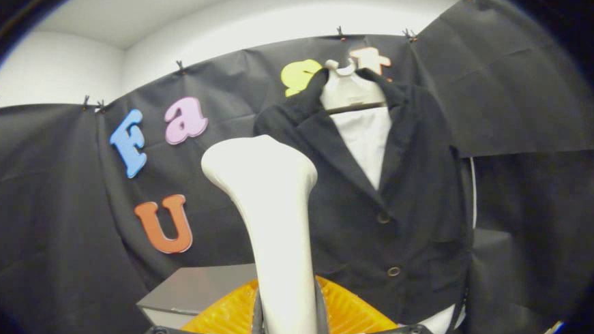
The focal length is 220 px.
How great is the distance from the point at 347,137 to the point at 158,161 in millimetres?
767

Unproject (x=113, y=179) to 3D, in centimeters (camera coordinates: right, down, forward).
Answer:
(-85.1, 3.3, 75.3)

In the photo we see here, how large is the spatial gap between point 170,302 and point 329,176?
56.1 centimetres

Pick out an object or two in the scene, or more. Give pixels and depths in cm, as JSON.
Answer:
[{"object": "grey box", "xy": [194, 291], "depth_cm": 47.5}, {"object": "black jacket", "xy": [395, 216], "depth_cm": 34.0}, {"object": "white mannequin torso", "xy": [357, 117], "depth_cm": 38.6}, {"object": "white garment steamer", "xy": [273, 230], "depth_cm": 11.6}]

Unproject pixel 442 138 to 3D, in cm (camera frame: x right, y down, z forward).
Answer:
(28.7, -7.4, 36.4)

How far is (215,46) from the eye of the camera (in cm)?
82.9

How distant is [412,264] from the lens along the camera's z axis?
0.33 metres

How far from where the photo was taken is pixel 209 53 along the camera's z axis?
822mm

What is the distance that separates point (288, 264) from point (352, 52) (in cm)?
108.4

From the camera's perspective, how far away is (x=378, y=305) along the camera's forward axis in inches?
12.28

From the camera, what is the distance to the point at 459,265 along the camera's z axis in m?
0.31

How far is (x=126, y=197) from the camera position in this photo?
2.517ft

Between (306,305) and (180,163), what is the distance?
2.755 ft

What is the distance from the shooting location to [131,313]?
1.798ft

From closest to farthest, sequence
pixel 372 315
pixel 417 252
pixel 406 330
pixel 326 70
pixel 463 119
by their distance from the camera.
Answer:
pixel 406 330 < pixel 372 315 < pixel 417 252 < pixel 326 70 < pixel 463 119

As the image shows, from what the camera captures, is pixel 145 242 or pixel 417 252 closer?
pixel 417 252

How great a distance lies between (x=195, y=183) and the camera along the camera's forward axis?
0.79 meters

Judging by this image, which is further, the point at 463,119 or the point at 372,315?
the point at 463,119
